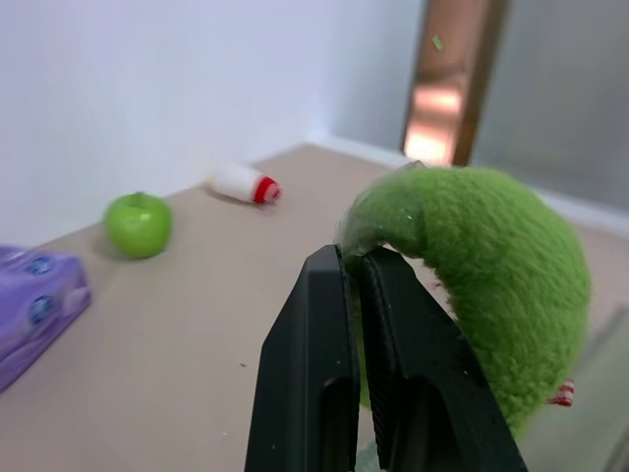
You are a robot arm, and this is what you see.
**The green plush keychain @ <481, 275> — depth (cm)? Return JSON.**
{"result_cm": 7.6}

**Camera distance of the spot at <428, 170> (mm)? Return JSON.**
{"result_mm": 87}

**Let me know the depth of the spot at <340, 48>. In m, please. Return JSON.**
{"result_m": 0.857}

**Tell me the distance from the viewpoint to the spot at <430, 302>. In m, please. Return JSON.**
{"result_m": 0.071}

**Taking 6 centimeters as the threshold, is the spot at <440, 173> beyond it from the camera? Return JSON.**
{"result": true}

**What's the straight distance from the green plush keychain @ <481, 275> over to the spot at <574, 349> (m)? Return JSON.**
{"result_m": 0.021}

